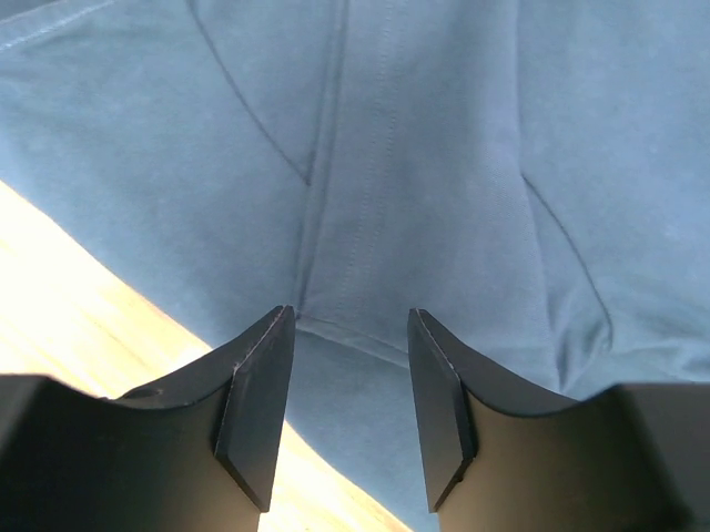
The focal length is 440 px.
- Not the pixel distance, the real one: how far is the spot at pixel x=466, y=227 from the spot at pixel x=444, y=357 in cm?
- 7.8 cm
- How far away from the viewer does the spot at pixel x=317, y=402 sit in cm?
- 18.1 cm
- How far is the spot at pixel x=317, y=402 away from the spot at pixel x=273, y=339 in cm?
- 7.9 cm
